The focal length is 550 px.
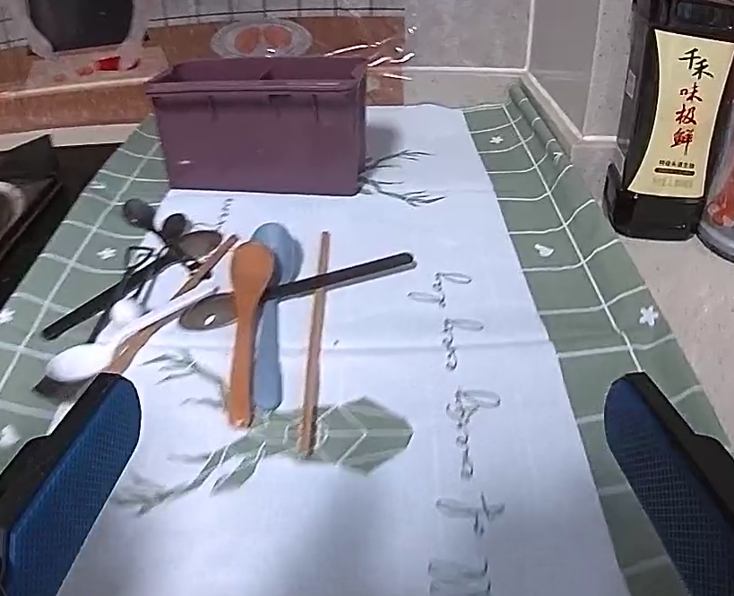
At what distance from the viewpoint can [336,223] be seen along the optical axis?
1.458ft

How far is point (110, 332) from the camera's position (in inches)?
13.52

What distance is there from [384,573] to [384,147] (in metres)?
0.432

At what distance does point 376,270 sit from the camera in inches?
15.41

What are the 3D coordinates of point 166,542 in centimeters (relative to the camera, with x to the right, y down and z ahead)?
(-9.5, 12.0, 23.5)

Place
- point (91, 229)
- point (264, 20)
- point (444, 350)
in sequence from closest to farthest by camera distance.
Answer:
point (444, 350) < point (91, 229) < point (264, 20)

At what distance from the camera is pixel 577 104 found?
1.485ft

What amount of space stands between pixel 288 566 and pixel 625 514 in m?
0.162

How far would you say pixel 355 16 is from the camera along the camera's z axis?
0.561 meters

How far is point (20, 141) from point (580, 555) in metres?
0.742

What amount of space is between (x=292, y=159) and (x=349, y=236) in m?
0.089

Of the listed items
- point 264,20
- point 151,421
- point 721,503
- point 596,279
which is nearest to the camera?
point 721,503

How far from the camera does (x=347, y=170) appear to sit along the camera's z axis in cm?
45.8

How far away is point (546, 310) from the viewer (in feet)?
1.177

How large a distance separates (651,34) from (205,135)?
37.2cm

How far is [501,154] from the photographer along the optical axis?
53.1cm

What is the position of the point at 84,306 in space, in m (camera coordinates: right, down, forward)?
(-0.202, 0.011, 0.360)

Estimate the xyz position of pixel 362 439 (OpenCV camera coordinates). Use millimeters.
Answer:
(-2, 75, 286)

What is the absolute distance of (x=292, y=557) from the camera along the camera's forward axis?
23.4 centimetres

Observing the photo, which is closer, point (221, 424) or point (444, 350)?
point (221, 424)

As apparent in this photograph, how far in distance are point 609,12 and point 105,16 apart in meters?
0.559

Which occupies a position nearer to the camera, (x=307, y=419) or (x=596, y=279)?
(x=307, y=419)

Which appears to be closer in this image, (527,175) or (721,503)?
(721,503)
